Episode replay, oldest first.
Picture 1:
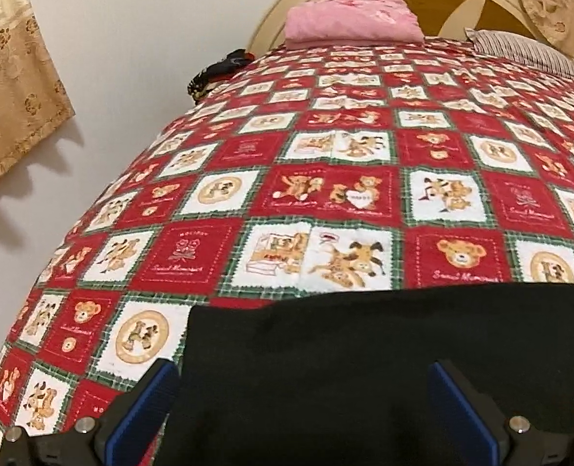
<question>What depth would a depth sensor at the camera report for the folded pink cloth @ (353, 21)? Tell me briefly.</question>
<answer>Estimated at 92.9 centimetres.</answer>
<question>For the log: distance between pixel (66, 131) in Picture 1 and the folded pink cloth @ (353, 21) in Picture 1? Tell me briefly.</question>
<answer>Roughly 121.4 centimetres.</answer>
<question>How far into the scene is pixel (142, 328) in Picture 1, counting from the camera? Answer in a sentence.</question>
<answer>It's about 21.5 centimetres away.</answer>
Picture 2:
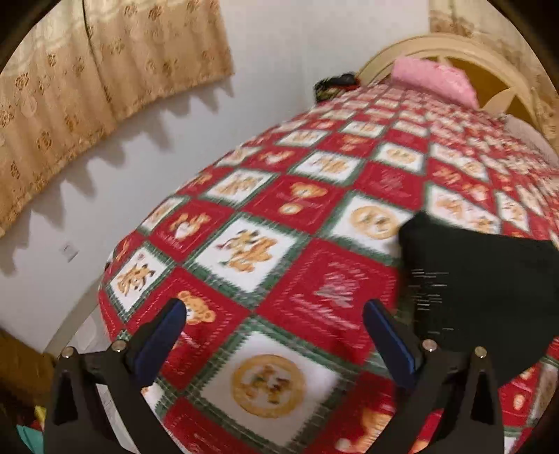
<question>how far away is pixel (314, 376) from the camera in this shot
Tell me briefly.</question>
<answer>Estimated at 12.5 centimetres.</answer>
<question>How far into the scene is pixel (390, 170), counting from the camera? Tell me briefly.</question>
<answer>27.2 centimetres or so.</answer>
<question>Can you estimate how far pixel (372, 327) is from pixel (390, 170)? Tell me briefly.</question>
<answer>About 26.3 centimetres.</answer>
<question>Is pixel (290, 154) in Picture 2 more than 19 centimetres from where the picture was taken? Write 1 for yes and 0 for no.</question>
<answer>1</answer>
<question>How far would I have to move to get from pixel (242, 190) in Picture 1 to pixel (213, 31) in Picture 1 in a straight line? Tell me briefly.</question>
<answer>About 160.7 centimetres apart.</answer>
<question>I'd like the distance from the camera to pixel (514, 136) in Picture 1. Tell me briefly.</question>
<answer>Maybe 32.3 centimetres.</answer>
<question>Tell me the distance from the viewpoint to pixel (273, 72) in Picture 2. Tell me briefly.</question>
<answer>118.9 centimetres from the camera.</answer>
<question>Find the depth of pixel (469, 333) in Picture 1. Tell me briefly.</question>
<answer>15.6 centimetres.</answer>
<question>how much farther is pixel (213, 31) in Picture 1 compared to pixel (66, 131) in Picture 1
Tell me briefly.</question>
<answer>About 45.4 centimetres.</answer>
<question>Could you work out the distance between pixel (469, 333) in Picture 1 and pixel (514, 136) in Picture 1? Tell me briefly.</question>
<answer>Roughly 34.0 centimetres.</answer>
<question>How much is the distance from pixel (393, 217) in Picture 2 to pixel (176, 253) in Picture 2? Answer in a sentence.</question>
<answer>The distance is about 24.4 centimetres.</answer>
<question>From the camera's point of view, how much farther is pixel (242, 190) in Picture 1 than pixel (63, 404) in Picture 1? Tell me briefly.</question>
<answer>by 15.9 centimetres</answer>
